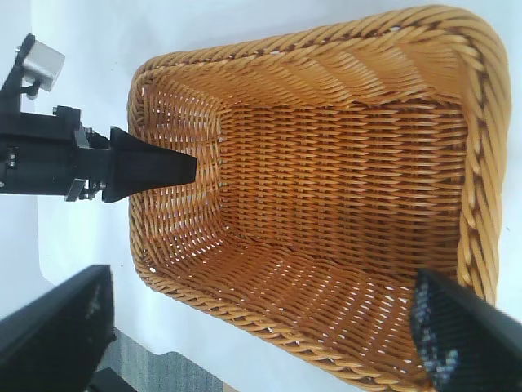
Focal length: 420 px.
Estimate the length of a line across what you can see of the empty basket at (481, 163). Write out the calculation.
Physical size ≈ 18.8 cm
Edge pixels: (319, 27), (319, 367)
Apparent size = 367 - 27 = 340 px
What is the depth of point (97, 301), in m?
0.11
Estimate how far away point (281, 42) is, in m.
0.24
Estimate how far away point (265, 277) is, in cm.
31.7
